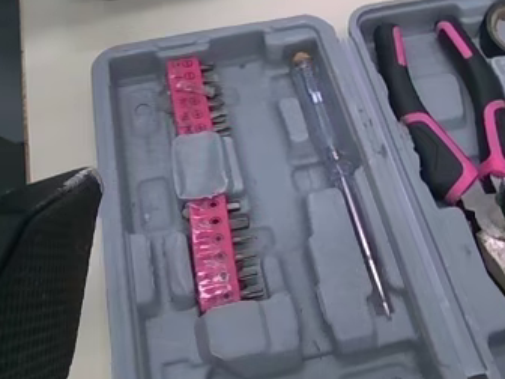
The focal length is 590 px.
> Depth check: which is nearer the camera, the spot at pixel x=118, y=45 or the spot at pixel x=310, y=217?
the spot at pixel x=310, y=217
> Straight-line distance, the slim screwdriver @ x=341, y=182 to the spot at pixel x=29, y=215?
19.2 centimeters
> Please identify which of the spot at pixel x=66, y=69 and the slim screwdriver @ x=341, y=182 is nearest the camera.
the slim screwdriver @ x=341, y=182
> How far does the camera sit from the spot at pixel x=92, y=140?
29.0 centimeters
> What's the depth to the spot at pixel x=400, y=50?
28.3 centimeters
> Looking at this photo, what's the depth of the spot at pixel x=29, y=215?
7.4 centimeters
> distance camera the spot at pixel x=364, y=260
23.6 centimeters
> If you measured straight from the spot at pixel x=66, y=69 to the spot at pixel x=92, y=140 with a ruler, what would you get?
5.1 centimeters
